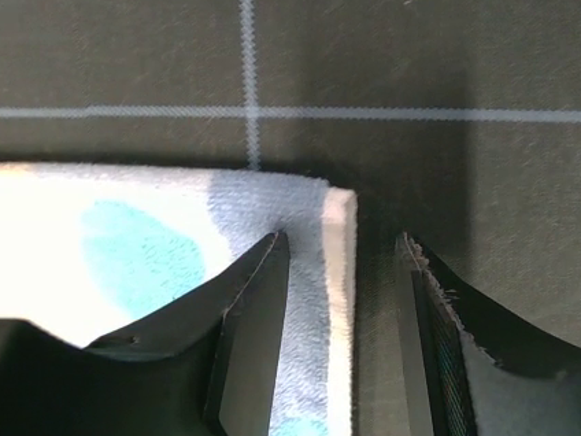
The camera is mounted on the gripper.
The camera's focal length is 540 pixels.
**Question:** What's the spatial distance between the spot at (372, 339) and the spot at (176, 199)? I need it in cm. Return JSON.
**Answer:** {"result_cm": 7.1}

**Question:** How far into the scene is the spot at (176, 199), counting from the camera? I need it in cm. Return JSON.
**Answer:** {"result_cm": 15.8}

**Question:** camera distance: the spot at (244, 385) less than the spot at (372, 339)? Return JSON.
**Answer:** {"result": true}

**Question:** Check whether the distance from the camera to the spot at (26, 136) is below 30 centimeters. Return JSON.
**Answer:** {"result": true}

